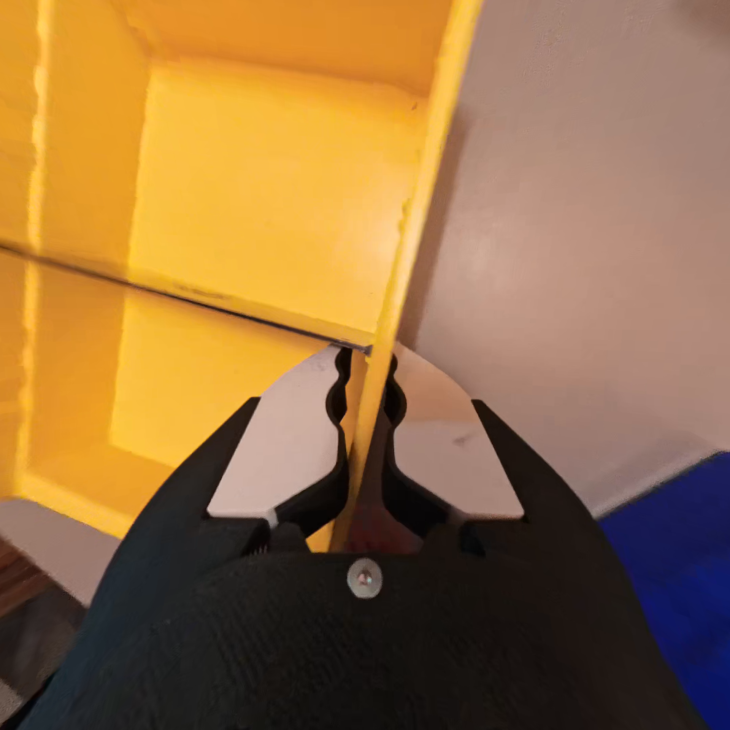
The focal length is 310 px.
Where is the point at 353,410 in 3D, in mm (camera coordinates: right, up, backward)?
(-7, -27, -185)

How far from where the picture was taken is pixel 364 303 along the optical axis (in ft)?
0.579

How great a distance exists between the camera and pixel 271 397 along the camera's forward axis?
0.311ft

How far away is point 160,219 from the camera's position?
195 millimetres

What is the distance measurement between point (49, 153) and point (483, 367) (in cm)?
25.2

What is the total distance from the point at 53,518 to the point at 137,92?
33.8 centimetres

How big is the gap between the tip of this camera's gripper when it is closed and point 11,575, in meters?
0.840

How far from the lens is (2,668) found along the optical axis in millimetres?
1592

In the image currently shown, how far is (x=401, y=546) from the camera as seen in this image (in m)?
0.197

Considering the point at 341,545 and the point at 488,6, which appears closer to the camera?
the point at 341,545

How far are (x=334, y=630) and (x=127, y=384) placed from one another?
243 mm

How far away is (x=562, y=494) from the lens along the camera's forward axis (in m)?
0.067

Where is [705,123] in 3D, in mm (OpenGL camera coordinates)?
(154, 109, -138)

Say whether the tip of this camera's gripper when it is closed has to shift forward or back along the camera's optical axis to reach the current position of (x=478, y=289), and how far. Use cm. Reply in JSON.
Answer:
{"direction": "forward", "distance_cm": 2.4}

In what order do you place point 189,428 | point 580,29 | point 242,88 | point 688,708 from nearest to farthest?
point 688,708, point 580,29, point 242,88, point 189,428

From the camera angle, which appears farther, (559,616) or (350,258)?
(350,258)

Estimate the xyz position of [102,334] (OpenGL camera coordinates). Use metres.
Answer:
(-0.173, 0.020, -0.202)

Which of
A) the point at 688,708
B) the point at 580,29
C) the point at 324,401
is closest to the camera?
the point at 688,708

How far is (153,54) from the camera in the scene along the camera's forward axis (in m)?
0.178

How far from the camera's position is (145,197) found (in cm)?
19.4

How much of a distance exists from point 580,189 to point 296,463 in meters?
0.184

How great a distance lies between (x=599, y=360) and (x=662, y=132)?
108 mm

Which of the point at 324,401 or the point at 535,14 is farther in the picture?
the point at 535,14

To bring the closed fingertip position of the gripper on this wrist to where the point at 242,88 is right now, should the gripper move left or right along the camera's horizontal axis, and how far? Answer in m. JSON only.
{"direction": "left", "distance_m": 0.070}

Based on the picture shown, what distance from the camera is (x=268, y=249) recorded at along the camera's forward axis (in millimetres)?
185

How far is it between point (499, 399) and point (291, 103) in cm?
20.2

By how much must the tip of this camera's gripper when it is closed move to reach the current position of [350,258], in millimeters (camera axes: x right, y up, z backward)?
(-9, 53, -31)
